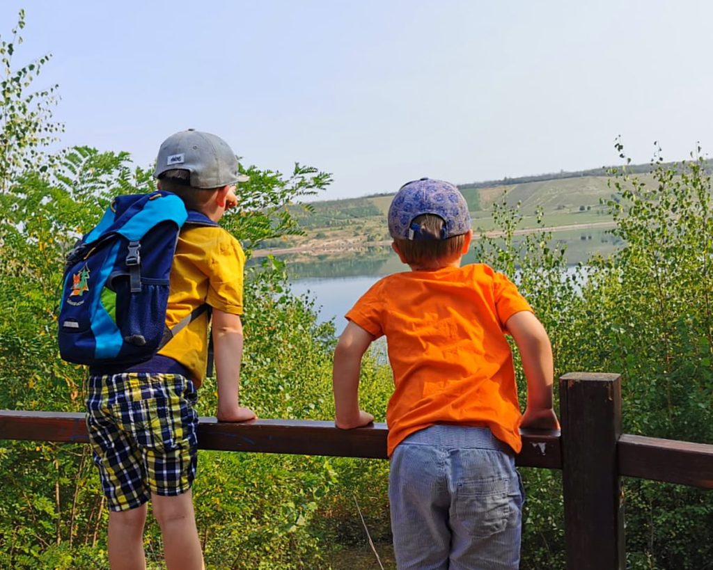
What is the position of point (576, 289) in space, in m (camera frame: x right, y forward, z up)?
(1.72, 6.13, -0.03)

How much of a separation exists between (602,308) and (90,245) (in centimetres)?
463

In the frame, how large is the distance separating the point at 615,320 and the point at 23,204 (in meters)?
3.99

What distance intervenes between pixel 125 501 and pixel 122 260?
70cm

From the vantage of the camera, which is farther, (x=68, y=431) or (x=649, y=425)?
(x=649, y=425)

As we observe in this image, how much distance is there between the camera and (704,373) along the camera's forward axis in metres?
5.06

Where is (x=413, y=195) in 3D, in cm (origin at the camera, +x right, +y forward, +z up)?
(15, 207, 23)

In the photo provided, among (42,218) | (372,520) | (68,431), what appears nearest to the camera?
(68,431)

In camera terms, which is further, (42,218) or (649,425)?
(649,425)

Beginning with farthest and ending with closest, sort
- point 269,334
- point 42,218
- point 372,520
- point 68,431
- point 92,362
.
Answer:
point 372,520 → point 269,334 → point 42,218 → point 68,431 → point 92,362

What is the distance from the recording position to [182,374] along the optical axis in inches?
87.0

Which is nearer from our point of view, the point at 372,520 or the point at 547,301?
the point at 547,301

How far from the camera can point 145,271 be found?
2.09m

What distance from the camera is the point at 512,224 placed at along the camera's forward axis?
19.5 feet

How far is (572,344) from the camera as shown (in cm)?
577

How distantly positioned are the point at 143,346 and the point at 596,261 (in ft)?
15.5

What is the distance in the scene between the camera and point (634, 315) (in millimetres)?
5617

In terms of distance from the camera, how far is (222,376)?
227 centimetres

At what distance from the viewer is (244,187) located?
4.35 meters

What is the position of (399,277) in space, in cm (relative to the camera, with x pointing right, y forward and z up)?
(11, 210, 2)

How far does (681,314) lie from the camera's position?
5.38 m

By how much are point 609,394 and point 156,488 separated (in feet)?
4.03

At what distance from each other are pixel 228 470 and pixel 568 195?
27.6 meters
